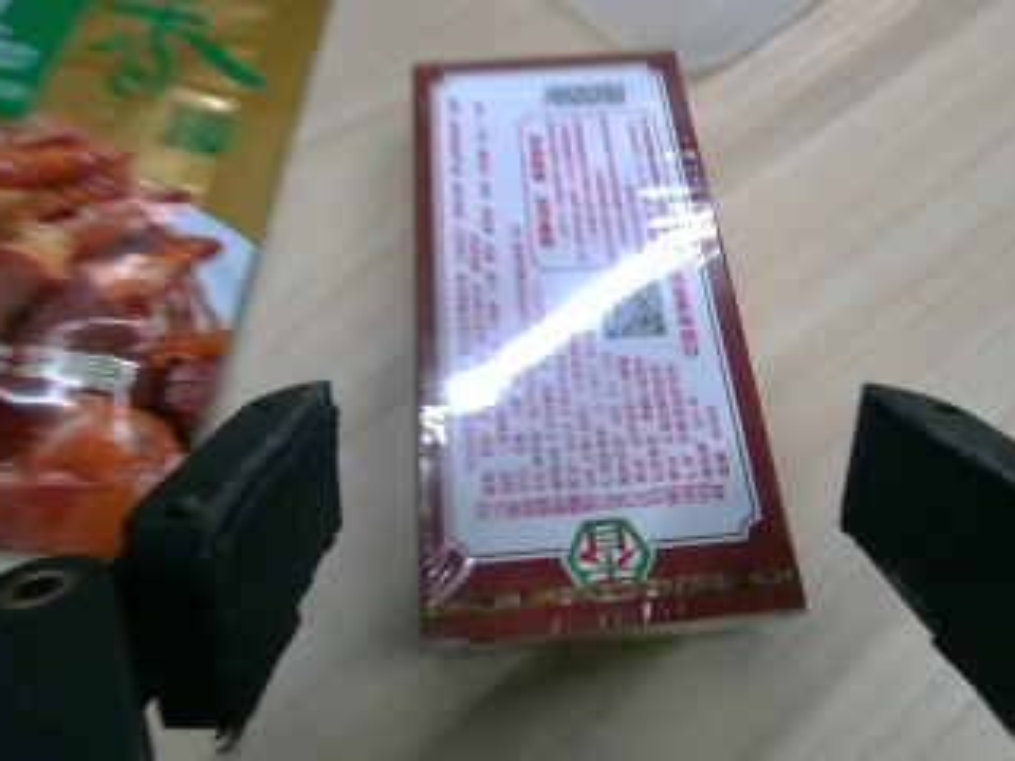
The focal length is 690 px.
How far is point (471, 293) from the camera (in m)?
0.126
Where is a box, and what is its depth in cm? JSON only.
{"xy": [604, 527], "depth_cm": 10.8}
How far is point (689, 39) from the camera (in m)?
0.187
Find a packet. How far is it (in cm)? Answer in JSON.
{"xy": [77, 122], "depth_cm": 16.3}
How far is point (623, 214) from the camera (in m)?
0.133
